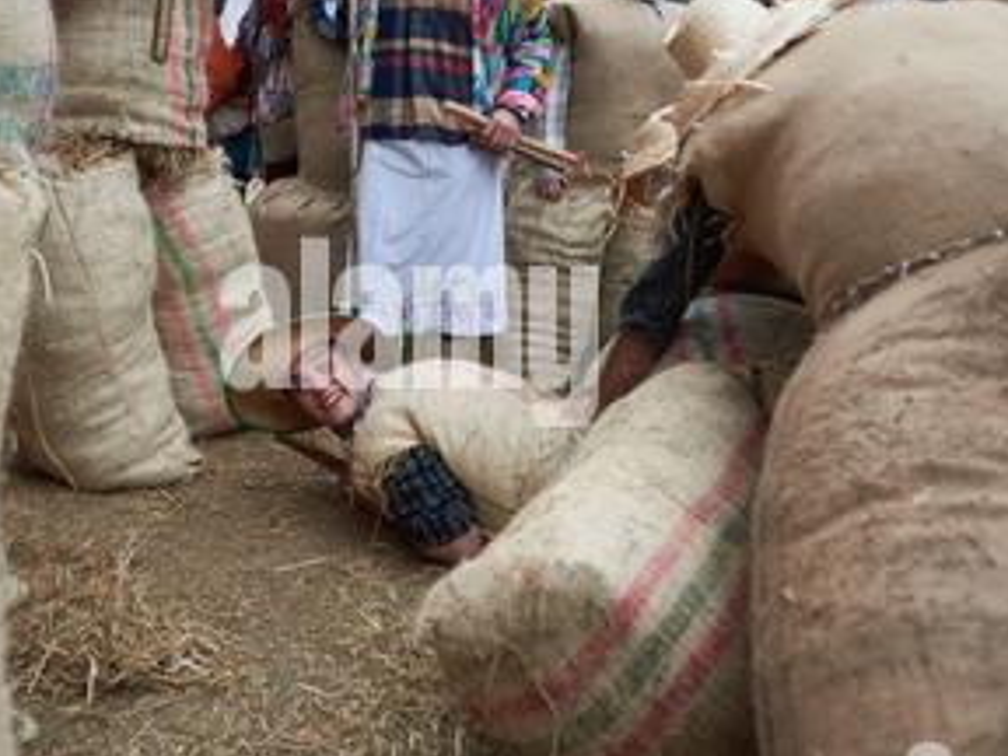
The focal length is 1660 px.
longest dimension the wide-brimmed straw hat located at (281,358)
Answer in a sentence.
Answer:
The estimated length of the wide-brimmed straw hat located at (281,358) is 0.4 m.
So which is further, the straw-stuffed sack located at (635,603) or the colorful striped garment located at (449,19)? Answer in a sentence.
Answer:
Of the straw-stuffed sack located at (635,603) and the colorful striped garment located at (449,19), the more distant from the viewpoint is the colorful striped garment.
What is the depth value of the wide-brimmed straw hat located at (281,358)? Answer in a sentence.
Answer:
From the viewpoint of this photo, the wide-brimmed straw hat located at (281,358) is 3.8 m away.
